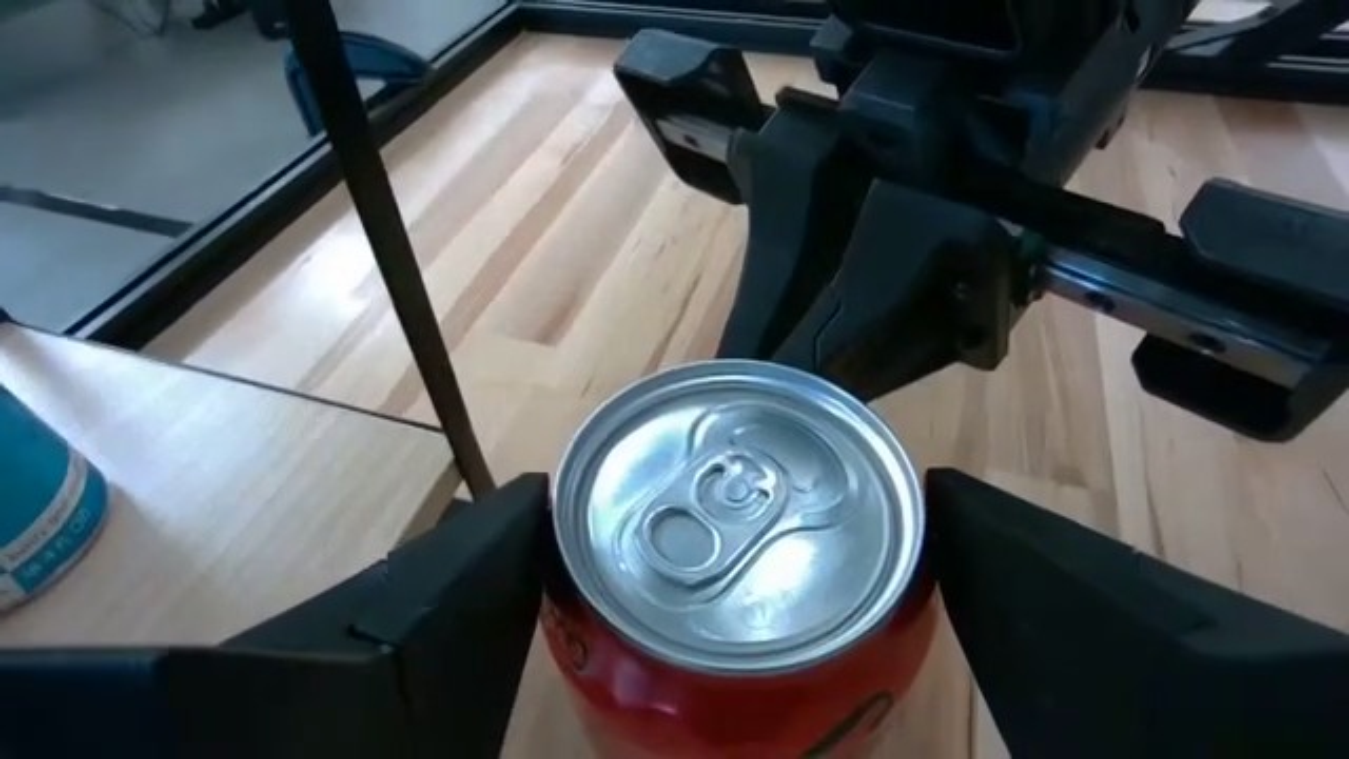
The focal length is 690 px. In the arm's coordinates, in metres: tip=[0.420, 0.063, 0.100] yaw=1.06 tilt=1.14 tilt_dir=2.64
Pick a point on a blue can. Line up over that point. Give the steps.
Blue can: at (53, 485)
Spot straight below the gripper: (742, 504)
Offset right in the picture ≈ -0.173 m
Offset up in the picture ≈ 0.042 m
Picture right, in the arm's axes = (cos(yaw), sin(yaw)) = (cos(1.06), sin(1.06)) = (0.489, 0.872)
Picture up, in the arm's axes = (-sin(yaw), cos(yaw)) = (-0.872, 0.489)
Move = offset right × picture right + offset up × picture up = -0.173 × (0.489, 0.872) + 0.042 × (-0.872, 0.489) = (-0.121, -0.130) m
New position = tip + move = (0.420, 0.063) + (-0.121, -0.130) = (0.299, -0.067) m
Length of the move = √((-0.121)² + (-0.130)²) = 0.178 m
Already lined up (within 0.02 m)? 0.178 ≥ 0.02, so no
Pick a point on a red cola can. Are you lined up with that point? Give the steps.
Red cola can: at (743, 608)
Spot straight below the gripper: (742, 504)
Offset right in the picture ≈ -0.001 m
Offset up in the picture ≈ -0.020 m
Picture right, in the arm's axes = (cos(yaw), sin(yaw)) = (cos(1.06), sin(1.06)) = (0.489, 0.872)
Picture up, in the arm's axes = (-sin(yaw), cos(yaw)) = (-0.872, 0.489)
Move = offset right × picture right + offset up × picture up = -0.001 × (0.489, 0.872) + (-0.020) × (-0.872, 0.489) = (0.017, -0.011) m
New position = tip + move = (0.420, 0.063) + (0.017, -0.011) = (0.437, 0.052) m
Length of the move = √(0.017² + (-0.011)²) = 0.02025 m
Lined up (within 0.02 m)? 0.02025 ≥ 0.02, so no
